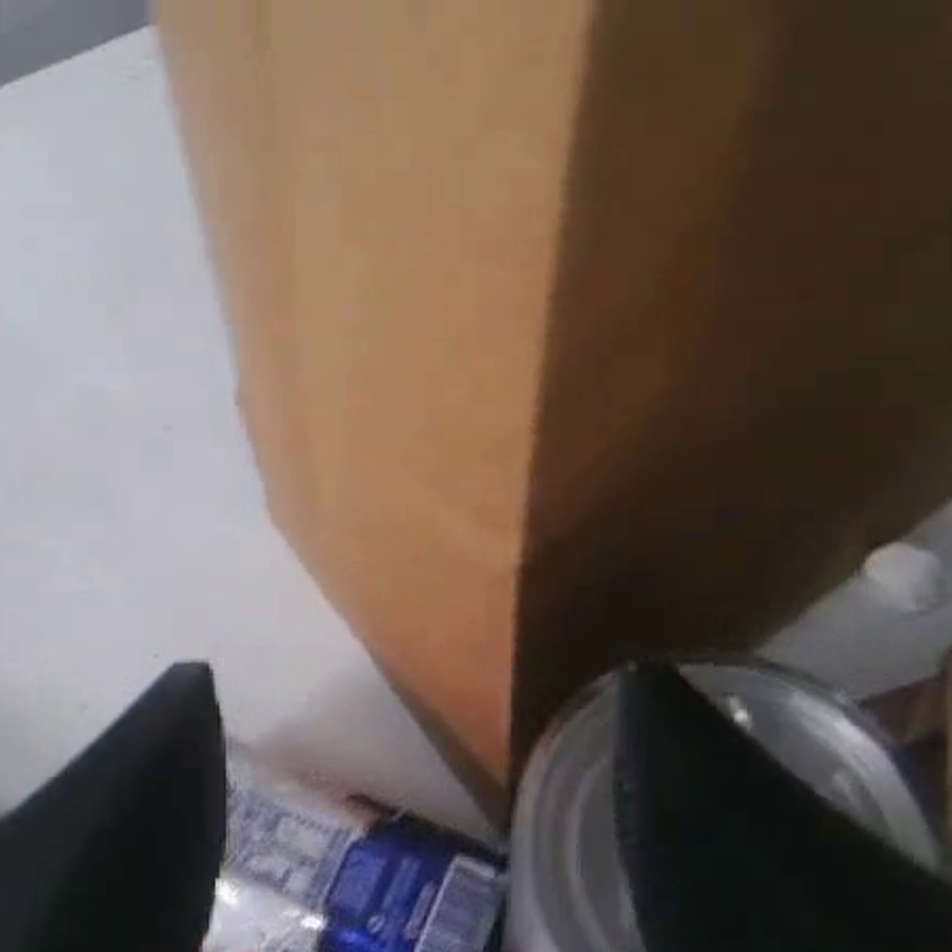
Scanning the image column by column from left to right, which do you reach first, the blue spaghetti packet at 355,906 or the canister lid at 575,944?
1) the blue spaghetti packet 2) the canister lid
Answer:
1) the blue spaghetti packet
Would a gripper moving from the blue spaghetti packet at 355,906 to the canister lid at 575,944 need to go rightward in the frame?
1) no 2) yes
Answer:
2) yes
